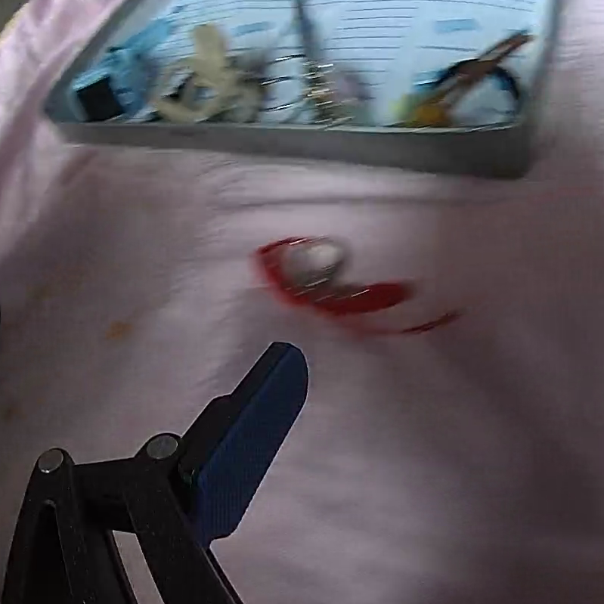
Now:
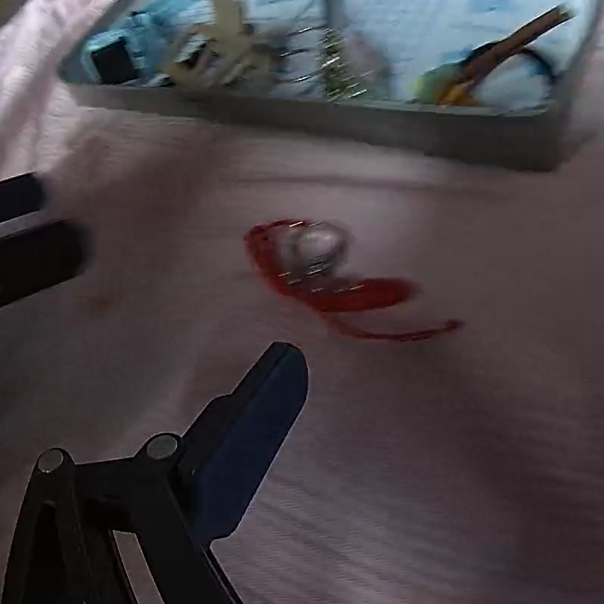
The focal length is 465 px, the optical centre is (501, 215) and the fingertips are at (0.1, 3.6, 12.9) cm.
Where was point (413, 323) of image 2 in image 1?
[413, 319]
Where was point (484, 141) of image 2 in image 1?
[460, 155]
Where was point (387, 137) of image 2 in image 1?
[372, 158]
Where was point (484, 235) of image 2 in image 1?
[468, 238]
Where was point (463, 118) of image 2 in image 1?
[441, 135]
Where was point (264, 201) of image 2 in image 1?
[266, 222]
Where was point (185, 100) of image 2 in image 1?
[176, 133]
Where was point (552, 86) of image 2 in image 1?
[517, 100]
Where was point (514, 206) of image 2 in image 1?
[492, 211]
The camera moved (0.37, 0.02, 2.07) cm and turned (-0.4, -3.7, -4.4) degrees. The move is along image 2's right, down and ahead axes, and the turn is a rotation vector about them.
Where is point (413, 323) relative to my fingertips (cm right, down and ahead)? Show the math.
Match in image 1: (413, 319)
Lens distortion: small
Without the rotation = (413, 319) rotated by (0.4, 3.7, 4.4) degrees = (436, 309)
Disparity in x = 436 - 413 = 23 px
Pixels from centre = 436 - 501 = -65 px
Depth = (focal length · move right - pixels from centre · move ahead) / disparity = (465 · 0.37 - (-65) · 2.07) / 23 = (172.05 - (-134.55)) / 23 = 306.6 / 23 = 13.3 cm
Right of the camera = (x - centre x) · depth / focal length = (413 - 501) · 13.3 / 465 = -2.5 cm
Down from the camera = (y - centre y) · depth / focal length = (323 - 215) · 13.3 / 465 = 3.1 cm
From the fingertips = (right, down, depth) - fingertips = (-2.5, 3.1, 13.3) - (0.1, 3.6, 12.9) = (-2.6, -0.5, 0.4) cm
Is that point where the fingertips would close? maybe
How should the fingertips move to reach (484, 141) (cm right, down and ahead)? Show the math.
Match in image 1: (460, 155)
Lens distortion: small
Without the rotation = (460, 155) rotated by (0.4, 3.7, 4.4) degrees = (495, 150)
Disparity in x = 495 - 484 = 11 px
Pixels from centre = 495 - 501 = -6 px
Depth = (focal length · move right - pixels from centre · move ahead) / disparity = (465 · 0.37 - (-6) · 2.07) / 11 = (172.05 - (-12.42)) / 11 = 184.47 / 11 = 16.8 cm
Right of the camera = (x - centre x) · depth / focal length = (484 - 501) · 16.8 / 465 = -0.6 cm
Down from the camera = (y - centre y) · depth / focal length = (141 - 215) · 16.8 / 465 = -2.7 cm
From the fingertips = (right, down, depth) - fingertips = (-0.6, -2.7, 16.8) - (0.1, 3.6, 12.9) = (-0.7, -6.3, 3.9) cm
Is that point where the fingertips would close? no
